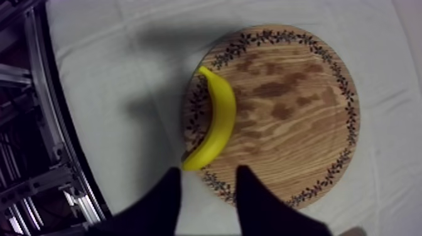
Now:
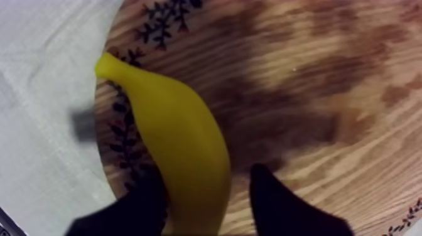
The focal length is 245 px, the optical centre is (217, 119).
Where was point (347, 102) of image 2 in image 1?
[280, 100]
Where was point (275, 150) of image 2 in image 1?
[251, 116]
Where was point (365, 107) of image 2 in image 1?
[288, 104]
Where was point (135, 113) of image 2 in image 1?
[210, 83]
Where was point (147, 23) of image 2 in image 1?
[215, 60]
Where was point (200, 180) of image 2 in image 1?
[228, 106]
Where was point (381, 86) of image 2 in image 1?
[295, 96]
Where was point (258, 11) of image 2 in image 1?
[249, 64]
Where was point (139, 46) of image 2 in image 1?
[211, 67]
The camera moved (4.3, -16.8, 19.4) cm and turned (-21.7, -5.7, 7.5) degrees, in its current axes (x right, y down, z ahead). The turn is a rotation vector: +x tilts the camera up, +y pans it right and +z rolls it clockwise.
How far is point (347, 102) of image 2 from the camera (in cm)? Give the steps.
In image 1: (280, 100)
Lens distortion: too large to triangulate
Depth ≈ 13.1 cm
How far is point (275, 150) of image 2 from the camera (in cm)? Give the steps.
In image 1: (251, 116)
Lens distortion: small
With the camera's turn undone = (251, 116) rotated by (21.7, 5.7, -7.5) degrees = (273, 10)
Parallax in y = 10 − 150 = -140 px
Pixels from centre = 10 − 119 = -109 px
Depth = (focal length × move down − pixels from centre × move ahead) / parallax = (245 × (-16.8) − (-109) × 19.4) / (-140) = (-4116 − (-2114.6)) / (-140) = -2001.4 / (-140) = 14.3 cm
